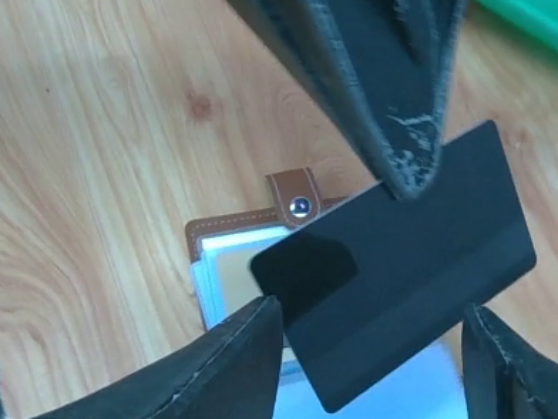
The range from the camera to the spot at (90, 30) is 13.5 in.
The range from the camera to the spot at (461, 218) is 6.9 in.
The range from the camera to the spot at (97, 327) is 10.6 in.
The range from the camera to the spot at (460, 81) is 13.7 in.
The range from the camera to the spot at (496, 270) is 7.2 in.
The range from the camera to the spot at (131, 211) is 11.6 in.
